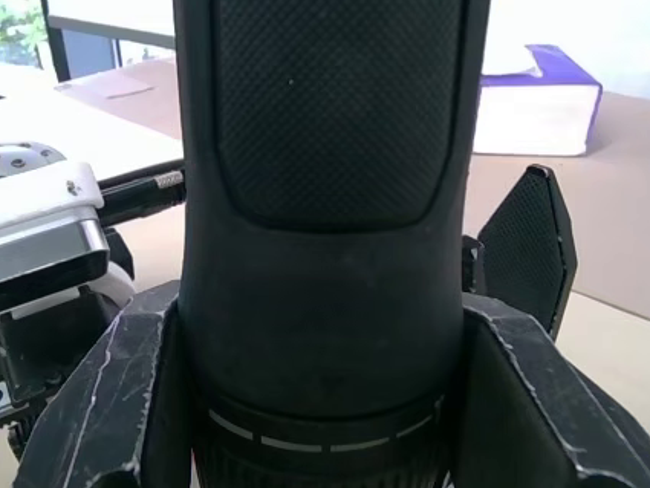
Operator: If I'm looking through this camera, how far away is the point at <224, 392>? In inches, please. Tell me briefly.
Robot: The camera sees the point at <224, 392> at a depth of 3 in.
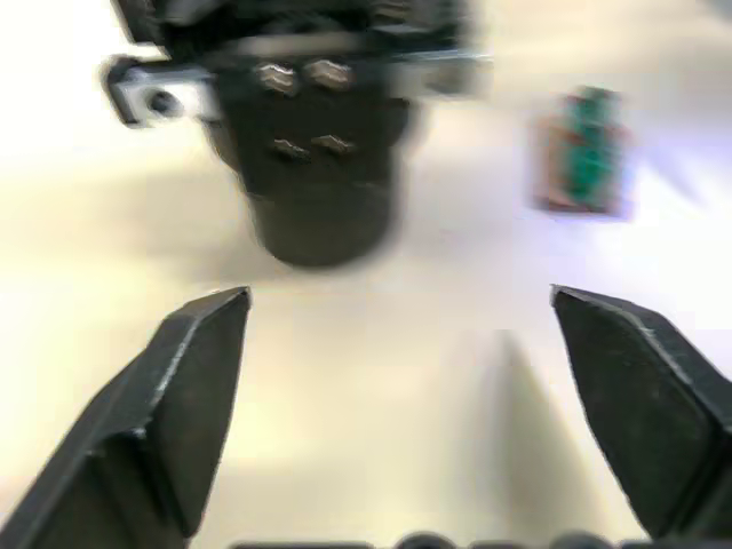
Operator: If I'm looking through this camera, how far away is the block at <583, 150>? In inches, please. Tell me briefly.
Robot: The camera sees the block at <583, 150> at a depth of 6 in.
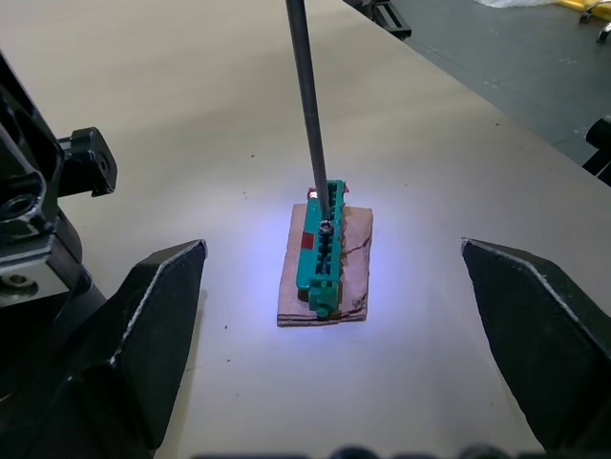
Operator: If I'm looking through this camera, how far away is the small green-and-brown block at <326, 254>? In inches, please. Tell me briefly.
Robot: The camera sees the small green-and-brown block at <326, 254> at a depth of 5 in.
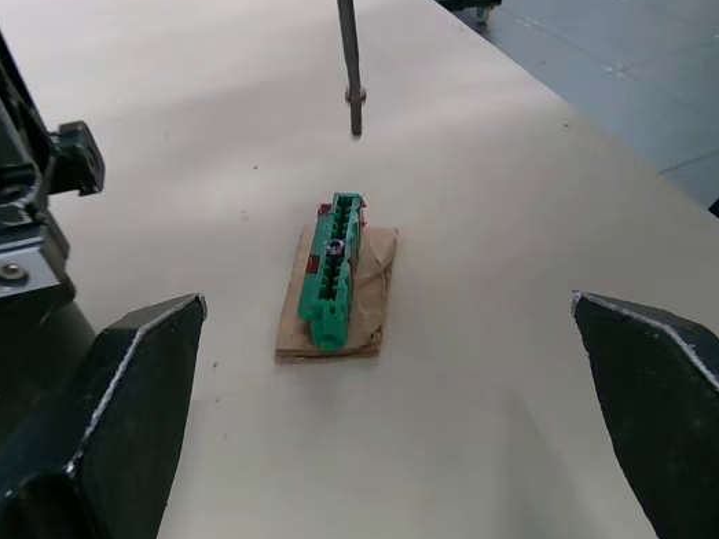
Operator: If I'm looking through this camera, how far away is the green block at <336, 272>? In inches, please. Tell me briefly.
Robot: The camera sees the green block at <336, 272> at a depth of 5 in.
